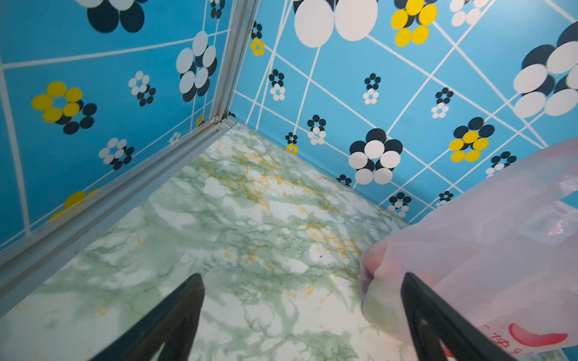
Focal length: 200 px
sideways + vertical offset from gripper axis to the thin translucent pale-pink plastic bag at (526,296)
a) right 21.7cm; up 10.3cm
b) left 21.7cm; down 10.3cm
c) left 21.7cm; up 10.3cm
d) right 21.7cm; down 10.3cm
d
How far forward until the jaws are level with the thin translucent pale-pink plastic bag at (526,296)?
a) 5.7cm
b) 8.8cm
a
